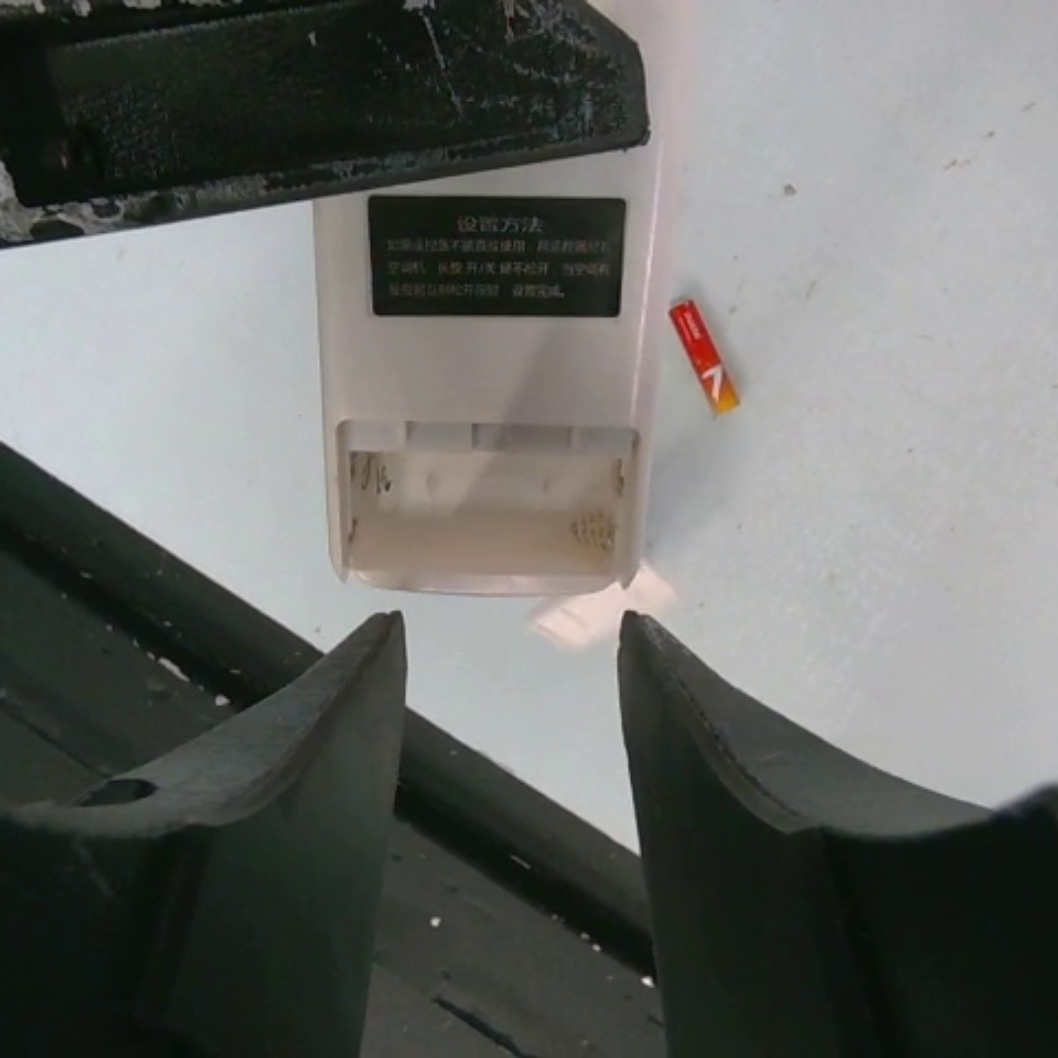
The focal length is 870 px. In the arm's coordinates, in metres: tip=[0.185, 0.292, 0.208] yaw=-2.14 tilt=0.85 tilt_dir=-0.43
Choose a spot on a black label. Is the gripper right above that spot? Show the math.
Black label: at (446, 254)
Going straight down, the gripper lands at: (593, 554)
Error right in the image ≈ -0.006 m
Error up in the image ≈ 0.059 m
Image right, in the arm's axes = (cos(yaw), sin(yaw)) = (cos(-2.14), sin(-2.14)) = (-0.539, -0.842)
Image up, in the arm's axes = (-sin(yaw), cos(yaw)) = (0.842, -0.539)
Move = error right * image right + error up * image up = -0.006 * (-0.539, -0.842) + 0.059 * (0.842, -0.539) = (0.053, -0.027) m
Target = tip + move = (0.185, 0.292) + (0.053, -0.027) = (0.238, 0.265) m
Distance to move = sqrt(0.053^2 + (-0.027)^2) = 0.059 m
Lined up (within 0.02 m)? 0.059 >= 0.02, so no
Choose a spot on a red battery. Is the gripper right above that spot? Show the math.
Red battery: at (686, 314)
Going straight down, the gripper lands at: (593, 554)
Error right in the image ≈ 0.035 m
Error up in the image ≈ 0.090 m
Image right, in the arm's axes = (cos(yaw), sin(yaw)) = (cos(-2.14), sin(-2.14)) = (-0.539, -0.842)
Image up, in the arm's axes = (-sin(yaw), cos(yaw)) = (0.842, -0.539)
Move = error right * image right + error up * image up = 0.035 * (-0.539, -0.842) + 0.090 * (0.842, -0.539) = (0.057, -0.078) m
Target = tip + move = (0.185, 0.292) + (0.057, -0.078) = (0.242, 0.214) m
Distance to move = sqrt(0.057^2 + (-0.078)^2) = 0.097 m
Lined up (within 0.02 m)? 0.097 >= 0.02, so no
